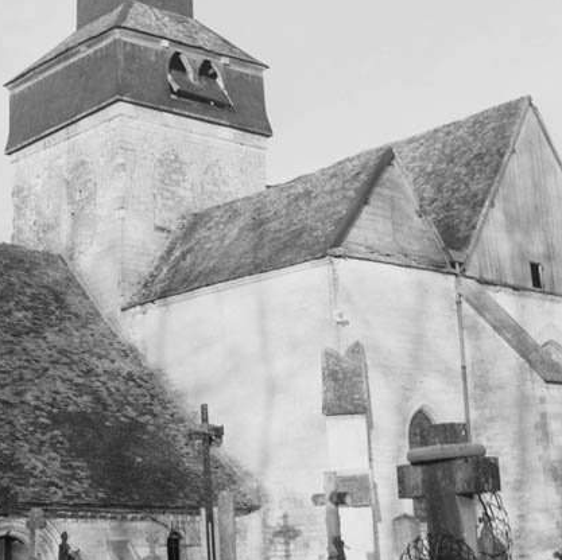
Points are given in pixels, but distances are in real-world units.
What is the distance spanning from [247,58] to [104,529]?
47.4ft

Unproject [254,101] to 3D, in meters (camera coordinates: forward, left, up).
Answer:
(32.28, 0.69, 4.55)

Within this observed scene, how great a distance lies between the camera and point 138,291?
28.5 metres

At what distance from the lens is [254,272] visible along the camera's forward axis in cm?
2543

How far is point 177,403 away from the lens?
26.5 meters

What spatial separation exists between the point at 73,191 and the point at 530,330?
11.3m

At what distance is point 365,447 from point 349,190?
19.0 ft

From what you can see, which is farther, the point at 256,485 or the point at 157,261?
the point at 157,261

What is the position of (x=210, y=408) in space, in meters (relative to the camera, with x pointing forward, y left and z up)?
(26.03, 1.44, -2.63)

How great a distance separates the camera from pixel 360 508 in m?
22.5

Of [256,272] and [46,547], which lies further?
[256,272]

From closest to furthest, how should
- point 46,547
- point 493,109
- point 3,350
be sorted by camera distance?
1. point 46,547
2. point 3,350
3. point 493,109

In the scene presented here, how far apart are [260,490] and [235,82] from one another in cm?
1168

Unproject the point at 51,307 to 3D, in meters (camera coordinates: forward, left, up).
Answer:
(27.84, 5.05, -0.61)

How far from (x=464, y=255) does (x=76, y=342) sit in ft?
27.4

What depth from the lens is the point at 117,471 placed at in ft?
75.0

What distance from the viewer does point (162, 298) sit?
1080 inches

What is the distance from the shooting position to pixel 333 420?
2307cm

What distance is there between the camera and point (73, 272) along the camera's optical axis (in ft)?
98.7

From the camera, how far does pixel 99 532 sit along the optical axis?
21748mm

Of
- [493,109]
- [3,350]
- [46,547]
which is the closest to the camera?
[46,547]

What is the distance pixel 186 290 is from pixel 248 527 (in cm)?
533

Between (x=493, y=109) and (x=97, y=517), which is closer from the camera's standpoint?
(x=97, y=517)
